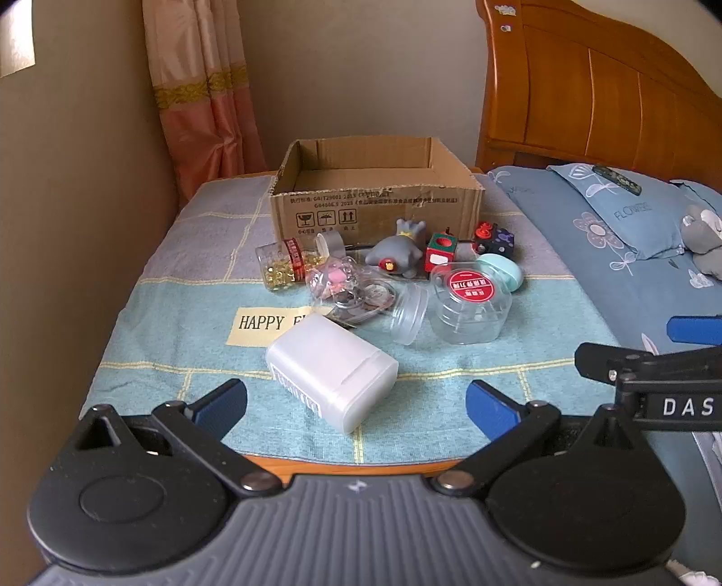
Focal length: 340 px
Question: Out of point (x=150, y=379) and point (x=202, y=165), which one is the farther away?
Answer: point (x=202, y=165)

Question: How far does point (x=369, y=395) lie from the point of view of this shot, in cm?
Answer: approximately 22.7 centimeters

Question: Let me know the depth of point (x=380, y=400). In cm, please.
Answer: approximately 24.2 centimeters

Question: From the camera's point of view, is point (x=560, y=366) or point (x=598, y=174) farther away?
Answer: point (x=598, y=174)

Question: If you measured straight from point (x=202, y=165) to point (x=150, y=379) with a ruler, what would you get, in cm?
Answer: approximately 66.6 centimeters

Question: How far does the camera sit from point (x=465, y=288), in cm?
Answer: approximately 29.9 centimeters

